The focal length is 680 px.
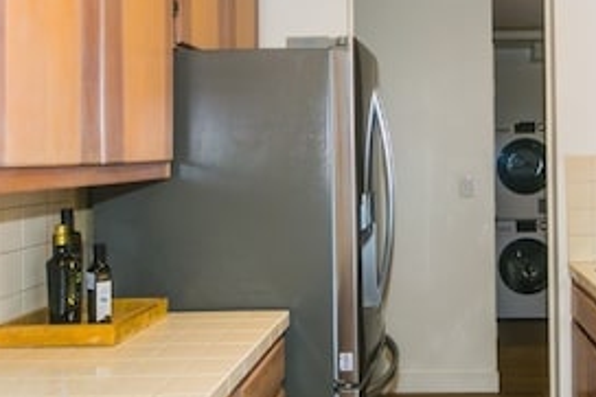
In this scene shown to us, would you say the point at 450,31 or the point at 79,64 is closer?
the point at 79,64

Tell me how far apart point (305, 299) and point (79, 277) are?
0.61 meters

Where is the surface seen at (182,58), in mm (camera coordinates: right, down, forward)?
(-332, -422, 2067)

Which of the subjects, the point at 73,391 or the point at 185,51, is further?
the point at 185,51

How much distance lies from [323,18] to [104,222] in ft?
4.41

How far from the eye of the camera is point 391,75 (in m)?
3.95

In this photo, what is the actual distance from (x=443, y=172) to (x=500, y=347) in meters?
1.59

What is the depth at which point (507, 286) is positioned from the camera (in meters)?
5.49

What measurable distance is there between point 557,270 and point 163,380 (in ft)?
5.90

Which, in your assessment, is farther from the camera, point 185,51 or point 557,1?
point 557,1

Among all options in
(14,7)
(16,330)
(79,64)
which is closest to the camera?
(14,7)

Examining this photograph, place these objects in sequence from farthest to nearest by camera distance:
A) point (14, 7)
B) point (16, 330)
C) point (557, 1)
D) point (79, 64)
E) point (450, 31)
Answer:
point (450, 31), point (557, 1), point (16, 330), point (79, 64), point (14, 7)

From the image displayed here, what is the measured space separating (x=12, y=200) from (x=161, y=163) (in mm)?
382

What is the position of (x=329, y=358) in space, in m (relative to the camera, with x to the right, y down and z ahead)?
(0.10, 0.46, 2.02)

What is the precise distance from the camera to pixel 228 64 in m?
2.05

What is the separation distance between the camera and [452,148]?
3.91m

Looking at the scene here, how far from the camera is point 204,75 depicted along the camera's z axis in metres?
2.06

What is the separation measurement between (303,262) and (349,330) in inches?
9.4

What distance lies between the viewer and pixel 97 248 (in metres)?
1.96

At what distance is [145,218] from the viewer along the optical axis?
209 cm

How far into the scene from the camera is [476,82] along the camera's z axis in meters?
3.86

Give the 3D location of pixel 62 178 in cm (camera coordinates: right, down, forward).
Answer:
(-48, -5, 150)

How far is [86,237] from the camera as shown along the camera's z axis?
7.25ft
